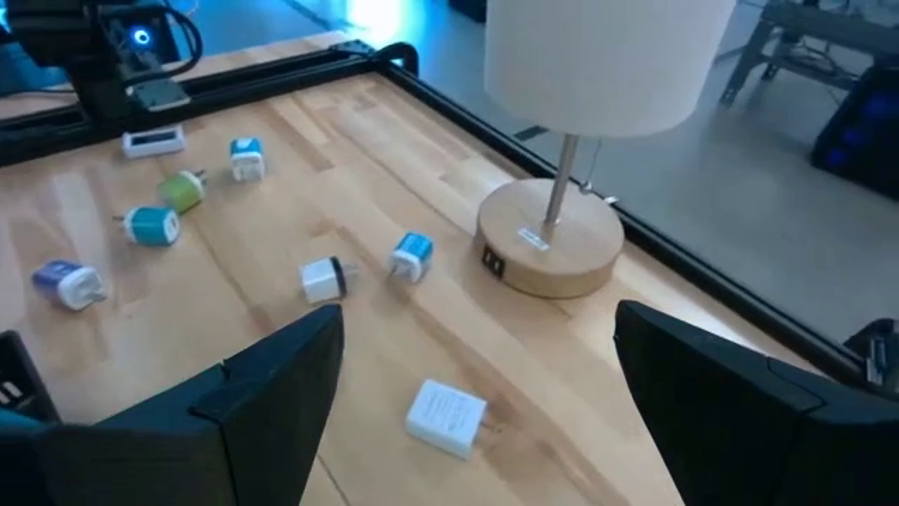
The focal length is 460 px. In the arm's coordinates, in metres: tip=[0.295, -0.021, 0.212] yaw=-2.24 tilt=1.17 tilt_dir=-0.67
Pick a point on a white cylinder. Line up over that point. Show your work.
White cylinder: pixel (600, 62)
Where the gripper would land: below the image
Gap right in the image ≈ 0.077 m
Gap up in the image ≈ 0.200 m
Image right, in the arm's axes = (cos(yaw), sin(yaw)) = (cos(-2.24), sin(-2.24)) = (-0.620, -0.784)
Image up, in the arm's axes = (-sin(yaw), cos(yaw)) = (0.784, -0.620)
Move = gap right × image right + gap up × image up = 0.077 × (-0.620, -0.784) + 0.200 × (0.784, -0.620) = (0.109, -0.184) m
New position = tip + move = (0.295, -0.021) + (0.109, -0.184) = (0.404, -0.205) m
Distance to move = √(0.109² + (-0.184)²) = 0.214 m
Already lined up (within 0.02 m)? 0.214 ≥ 0.02, so no
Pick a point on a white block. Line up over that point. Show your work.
White block: pixel (447, 409)
Where the gripper would land: below the image
Gap right in the image ≈ -0.010 m
Gap up in the image ≈ 0.085 m
Image right, in the arm's axes = (cos(yaw), sin(yaw)) = (cos(-2.24), sin(-2.24)) = (-0.620, -0.784)
Image up, in the arm's axes = (-sin(yaw), cos(yaw)) = (0.784, -0.620)
Move = gap right × image right + gap up × image up = -0.010 × (-0.620, -0.784) + 0.085 × (0.784, -0.620) = (0.073, -0.045) m
New position = tip + move = (0.295, -0.021) + (0.073, -0.045) = (0.368, -0.066) m
Distance to move = √(0.073² + (-0.045)²) = 0.086 m
Already lined up (within 0.02 m)? 0.086 ≥ 0.02, so no
